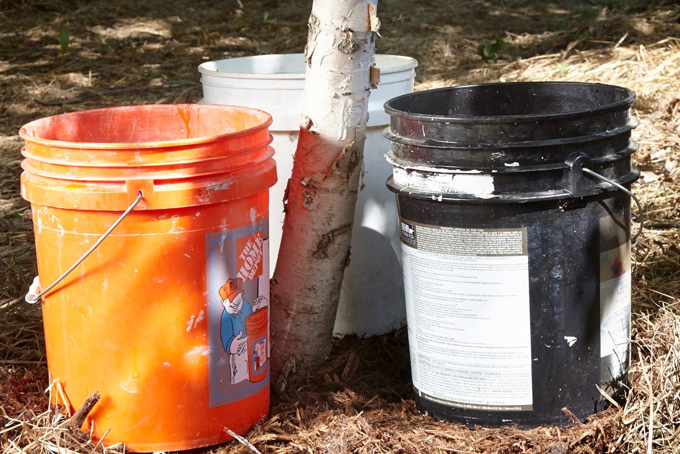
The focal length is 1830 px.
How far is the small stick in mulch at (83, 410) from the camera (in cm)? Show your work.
Opposite edges: (96, 391), (72, 427)
Real size ≈ 5.0 cm
Size in the image = √((96 - 72)² + (427 - 391)²) = 43 px
Distance = focal length · real size / size in the image = 1830 · 5.0 / 43 = 212.8 cm
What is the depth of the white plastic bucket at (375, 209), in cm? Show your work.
Opposite edges: (377, 55), (377, 334)
Real size ≈ 37.1 cm
Size in the image = 334 - 55 = 279 px
Distance = focal length · real size / size in the image = 1830 · 37.1 / 279 = 243.3 cm
